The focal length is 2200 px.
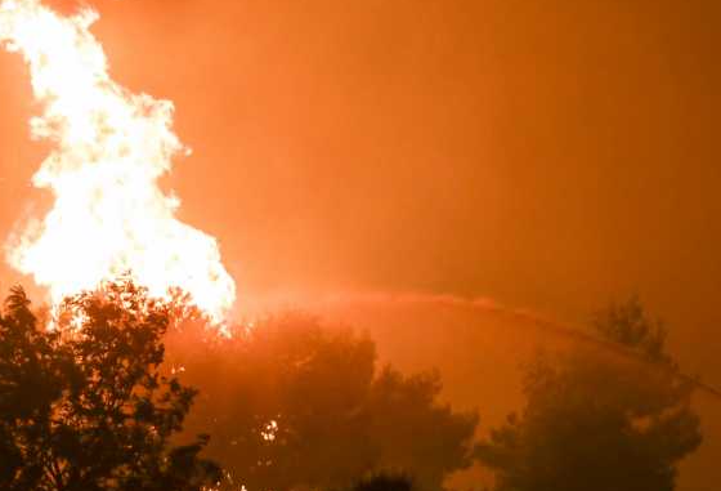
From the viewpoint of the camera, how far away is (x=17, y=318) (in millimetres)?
71763

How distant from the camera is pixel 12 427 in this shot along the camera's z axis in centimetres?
7098

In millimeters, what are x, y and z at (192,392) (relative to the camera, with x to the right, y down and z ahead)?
(-5351, 4682, 70404)

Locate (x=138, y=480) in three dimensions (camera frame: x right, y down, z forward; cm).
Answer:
(-709, 749, 7058)

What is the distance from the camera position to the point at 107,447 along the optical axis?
70259 mm

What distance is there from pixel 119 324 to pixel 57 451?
456 centimetres

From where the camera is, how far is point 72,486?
70108 millimetres

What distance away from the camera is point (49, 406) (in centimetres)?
7067

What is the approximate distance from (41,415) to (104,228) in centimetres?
665

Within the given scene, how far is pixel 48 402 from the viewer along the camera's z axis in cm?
7055

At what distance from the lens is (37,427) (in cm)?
7081

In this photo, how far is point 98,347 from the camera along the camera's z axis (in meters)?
71.4

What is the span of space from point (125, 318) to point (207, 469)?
561 centimetres

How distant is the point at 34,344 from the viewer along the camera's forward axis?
7148 centimetres

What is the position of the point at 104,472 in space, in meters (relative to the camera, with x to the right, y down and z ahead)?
(-8.09, 7.18, 70.07)
